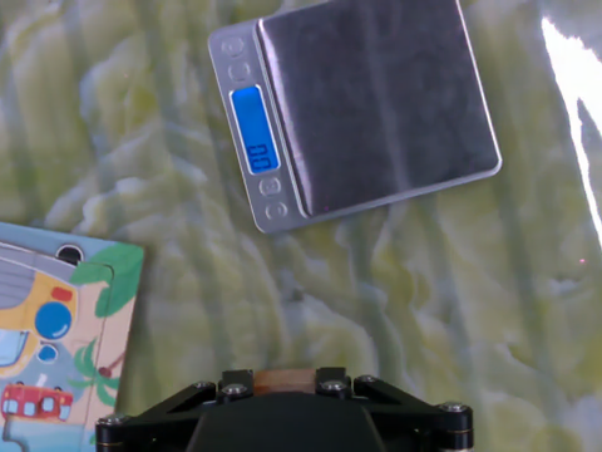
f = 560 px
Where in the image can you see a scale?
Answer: <365, 107>
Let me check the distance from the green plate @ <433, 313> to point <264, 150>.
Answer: I'd need a view that shows the green plate, and this one doesn't.
